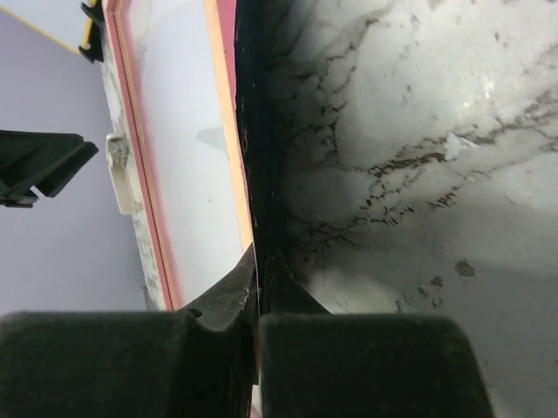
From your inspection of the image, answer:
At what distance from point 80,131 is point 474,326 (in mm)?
797

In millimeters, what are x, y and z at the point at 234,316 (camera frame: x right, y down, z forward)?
(-11, 24, 76)

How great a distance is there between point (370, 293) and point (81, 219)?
2.474ft

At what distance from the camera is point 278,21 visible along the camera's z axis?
0.517 ft

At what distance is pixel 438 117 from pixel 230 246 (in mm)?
196

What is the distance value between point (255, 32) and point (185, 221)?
243 millimetres

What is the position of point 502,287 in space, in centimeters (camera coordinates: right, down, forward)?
(6.2, 2.2, 9.5)

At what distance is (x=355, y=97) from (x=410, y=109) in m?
0.025

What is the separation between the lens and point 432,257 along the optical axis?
0.113 metres

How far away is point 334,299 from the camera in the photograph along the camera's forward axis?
16.6cm

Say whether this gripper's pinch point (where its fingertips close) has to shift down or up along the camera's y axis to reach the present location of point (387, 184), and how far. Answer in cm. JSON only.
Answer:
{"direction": "up", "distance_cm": 2.9}

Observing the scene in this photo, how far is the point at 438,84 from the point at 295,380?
0.097 m

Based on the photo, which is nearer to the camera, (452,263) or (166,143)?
(452,263)

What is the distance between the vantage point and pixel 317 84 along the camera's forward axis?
0.472 ft

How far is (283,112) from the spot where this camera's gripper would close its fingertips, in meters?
0.072

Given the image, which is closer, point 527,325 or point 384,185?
point 527,325

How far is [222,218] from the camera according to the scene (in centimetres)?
27.0

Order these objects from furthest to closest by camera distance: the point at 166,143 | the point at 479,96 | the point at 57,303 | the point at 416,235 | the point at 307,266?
the point at 57,303 → the point at 166,143 → the point at 307,266 → the point at 416,235 → the point at 479,96

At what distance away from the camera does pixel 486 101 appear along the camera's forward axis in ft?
0.293

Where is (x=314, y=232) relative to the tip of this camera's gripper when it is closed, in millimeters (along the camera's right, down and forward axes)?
(22, -9, 20)

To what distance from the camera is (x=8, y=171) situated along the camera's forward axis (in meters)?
0.323

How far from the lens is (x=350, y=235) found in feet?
0.479

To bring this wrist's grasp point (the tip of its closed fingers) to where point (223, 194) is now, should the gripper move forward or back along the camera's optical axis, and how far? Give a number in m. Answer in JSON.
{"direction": "forward", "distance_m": 0.109}

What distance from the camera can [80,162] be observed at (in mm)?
388

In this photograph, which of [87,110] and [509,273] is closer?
[509,273]

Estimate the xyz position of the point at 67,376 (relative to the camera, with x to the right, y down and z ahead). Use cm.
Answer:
(-2.0, 1.5, 3.1)

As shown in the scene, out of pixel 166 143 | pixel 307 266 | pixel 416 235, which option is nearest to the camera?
pixel 416 235
